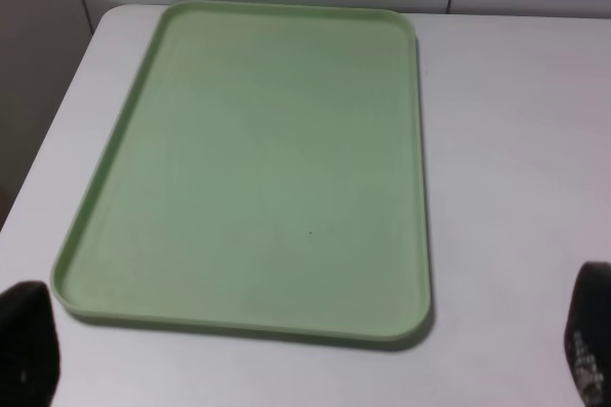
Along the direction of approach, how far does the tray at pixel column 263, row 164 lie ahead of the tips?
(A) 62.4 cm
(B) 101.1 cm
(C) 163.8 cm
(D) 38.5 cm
(D)
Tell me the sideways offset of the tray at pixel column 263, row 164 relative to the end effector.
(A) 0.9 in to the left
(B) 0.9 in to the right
(A)
